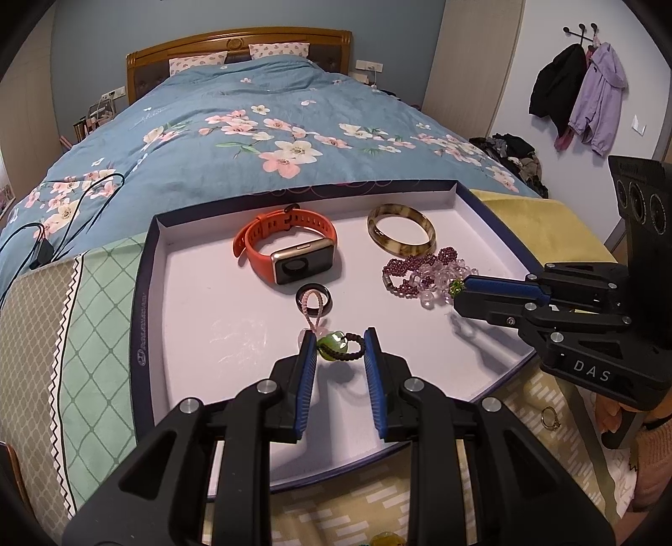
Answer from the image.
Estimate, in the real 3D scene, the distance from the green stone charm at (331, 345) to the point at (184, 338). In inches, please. approx. 3.6 inches
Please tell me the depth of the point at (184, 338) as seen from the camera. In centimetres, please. approx. 13.2 centimetres
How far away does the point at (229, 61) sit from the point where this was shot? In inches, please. approx. 49.6 inches
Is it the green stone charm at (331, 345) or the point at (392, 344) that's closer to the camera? the green stone charm at (331, 345)
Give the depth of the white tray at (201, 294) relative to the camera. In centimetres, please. approx. 15.5 centimetres
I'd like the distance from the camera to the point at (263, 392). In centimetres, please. approx. 7.5 centimetres
